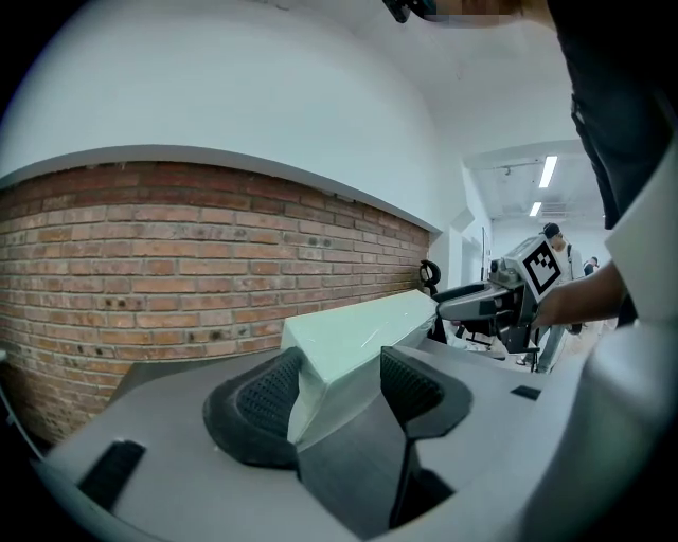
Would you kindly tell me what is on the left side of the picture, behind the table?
A brick wall.
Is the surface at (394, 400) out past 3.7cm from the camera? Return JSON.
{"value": true}
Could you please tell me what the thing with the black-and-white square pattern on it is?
It appears to be a hand-held gripper device with a square marker attached.
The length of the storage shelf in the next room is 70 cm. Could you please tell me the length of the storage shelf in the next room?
70 cm.
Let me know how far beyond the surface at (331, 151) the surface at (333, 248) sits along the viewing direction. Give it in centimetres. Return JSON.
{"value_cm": 20.0}
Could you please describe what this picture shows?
A wide-angle view from a gripper shows its black jaws around a pale object on a light surface, with a brick wall behind and people in a bright room to the right.
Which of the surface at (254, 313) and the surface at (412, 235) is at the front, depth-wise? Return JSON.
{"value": "surface at (254, 313)"}
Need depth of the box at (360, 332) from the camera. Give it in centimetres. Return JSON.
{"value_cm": 11.0}
